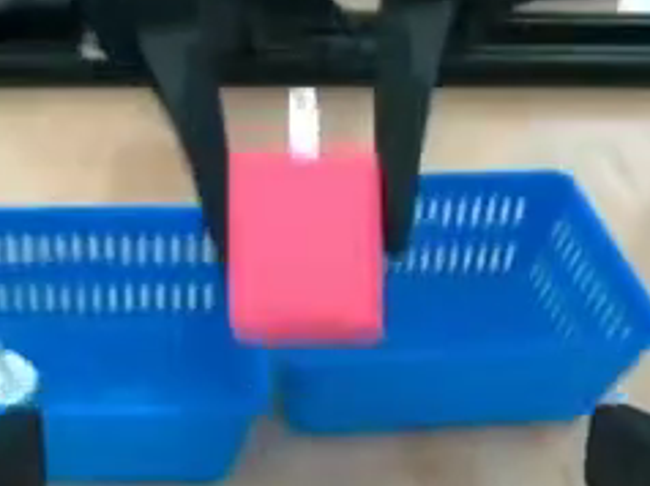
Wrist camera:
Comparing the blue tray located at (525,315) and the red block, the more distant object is the blue tray.
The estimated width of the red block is 3.2 cm.
